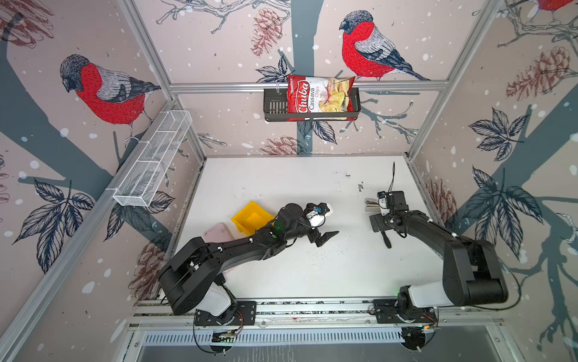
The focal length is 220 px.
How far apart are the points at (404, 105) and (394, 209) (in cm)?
58.4
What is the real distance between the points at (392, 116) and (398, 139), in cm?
16.1
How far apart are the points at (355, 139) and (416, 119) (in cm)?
30.7
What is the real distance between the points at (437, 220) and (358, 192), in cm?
38.6
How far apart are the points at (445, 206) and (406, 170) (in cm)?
25.9
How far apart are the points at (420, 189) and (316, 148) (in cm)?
57.7
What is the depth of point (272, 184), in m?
1.111
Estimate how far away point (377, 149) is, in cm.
124.9
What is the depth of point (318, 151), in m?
1.263
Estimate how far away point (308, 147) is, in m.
1.242
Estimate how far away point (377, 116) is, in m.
1.099
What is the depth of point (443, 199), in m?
1.012
